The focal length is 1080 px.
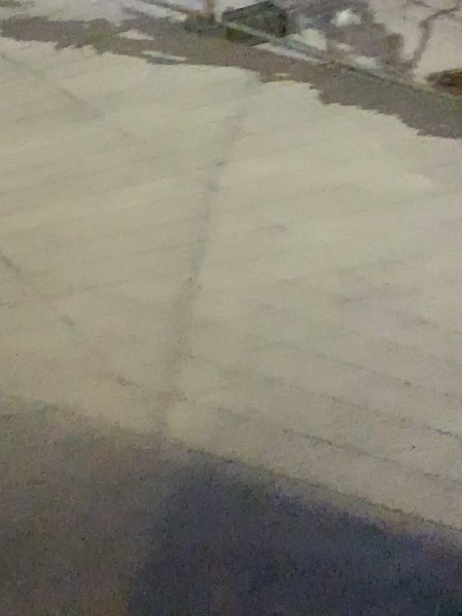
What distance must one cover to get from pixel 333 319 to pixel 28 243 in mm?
1041

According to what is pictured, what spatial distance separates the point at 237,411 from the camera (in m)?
2.53

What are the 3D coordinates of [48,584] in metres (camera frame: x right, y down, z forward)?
(-0.33, 0.50, 2.01)

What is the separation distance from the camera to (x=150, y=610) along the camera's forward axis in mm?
1959

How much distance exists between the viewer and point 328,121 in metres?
4.42

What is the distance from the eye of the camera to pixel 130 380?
2.64 metres

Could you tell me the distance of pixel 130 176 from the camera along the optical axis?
3.87 m

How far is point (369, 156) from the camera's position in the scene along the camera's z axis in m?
4.06

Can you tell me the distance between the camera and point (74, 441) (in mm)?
2416

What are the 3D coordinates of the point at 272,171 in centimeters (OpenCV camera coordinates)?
(15, -50, 392)

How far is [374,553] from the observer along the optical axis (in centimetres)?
211

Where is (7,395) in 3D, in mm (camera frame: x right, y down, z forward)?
(-529, 207, 2583)

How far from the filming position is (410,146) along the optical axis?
4162 millimetres
